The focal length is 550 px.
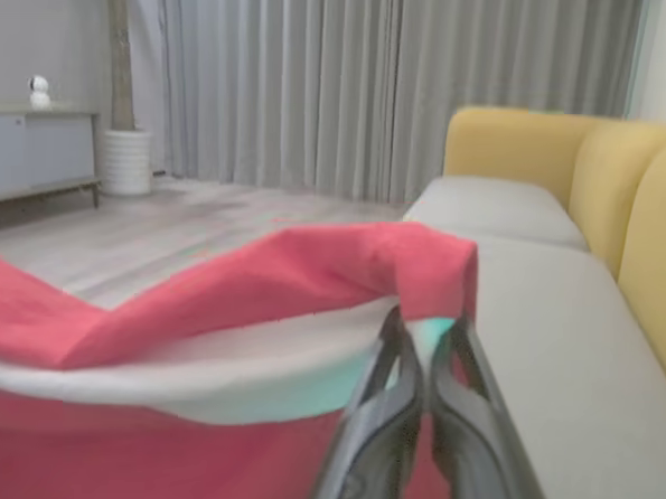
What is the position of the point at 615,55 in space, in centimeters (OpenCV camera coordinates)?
(166.5, -116.1, 310.3)

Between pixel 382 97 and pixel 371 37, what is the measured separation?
1.200 ft

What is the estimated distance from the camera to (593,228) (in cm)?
158.2

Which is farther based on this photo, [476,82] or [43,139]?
[476,82]

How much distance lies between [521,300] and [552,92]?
275.8 centimetres

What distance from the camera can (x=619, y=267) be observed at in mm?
1359

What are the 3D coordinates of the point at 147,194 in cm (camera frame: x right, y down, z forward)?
(-106.6, -31.8, 344.5)

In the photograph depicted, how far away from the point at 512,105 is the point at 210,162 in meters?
2.073

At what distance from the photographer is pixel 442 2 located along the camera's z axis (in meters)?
3.314

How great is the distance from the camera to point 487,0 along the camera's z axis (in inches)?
127.48

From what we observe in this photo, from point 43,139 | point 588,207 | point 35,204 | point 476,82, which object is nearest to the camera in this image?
point 588,207

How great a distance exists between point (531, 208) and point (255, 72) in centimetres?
251.5

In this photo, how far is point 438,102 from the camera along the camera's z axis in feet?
11.349

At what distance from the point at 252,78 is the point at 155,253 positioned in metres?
1.859

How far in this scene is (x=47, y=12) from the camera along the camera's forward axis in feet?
10.030

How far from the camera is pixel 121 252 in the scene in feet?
7.712

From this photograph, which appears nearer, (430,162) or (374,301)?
(374,301)

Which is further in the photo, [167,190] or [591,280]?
[167,190]

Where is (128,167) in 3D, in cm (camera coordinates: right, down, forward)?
(-111.9, -45.2, 329.8)

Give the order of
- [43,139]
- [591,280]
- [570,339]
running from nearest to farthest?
1. [570,339]
2. [591,280]
3. [43,139]

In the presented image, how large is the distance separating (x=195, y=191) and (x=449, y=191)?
2043mm

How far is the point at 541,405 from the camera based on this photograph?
1.909ft

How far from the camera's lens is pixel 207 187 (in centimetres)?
378.2
